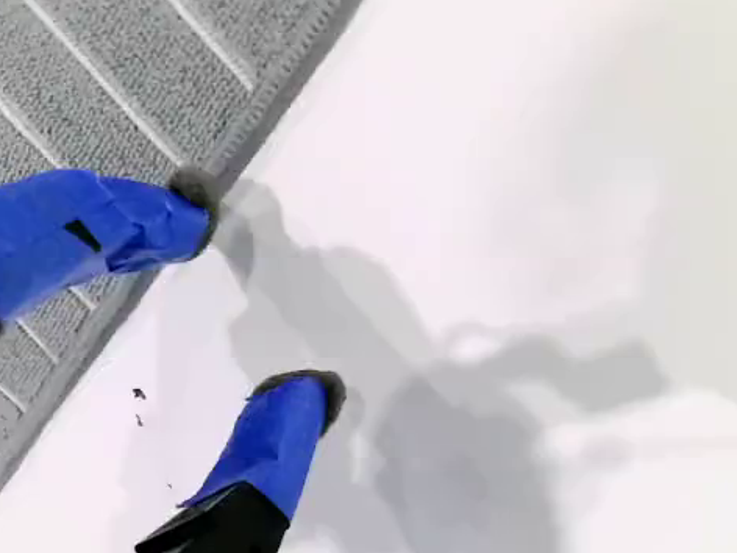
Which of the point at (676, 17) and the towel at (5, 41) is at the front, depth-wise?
the point at (676, 17)
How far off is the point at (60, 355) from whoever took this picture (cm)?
17.8 cm
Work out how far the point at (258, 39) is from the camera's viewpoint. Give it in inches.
5.5 in
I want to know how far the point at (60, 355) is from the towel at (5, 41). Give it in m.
0.074 m
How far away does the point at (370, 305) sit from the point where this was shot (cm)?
14.7 cm
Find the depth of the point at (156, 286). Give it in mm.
163 mm
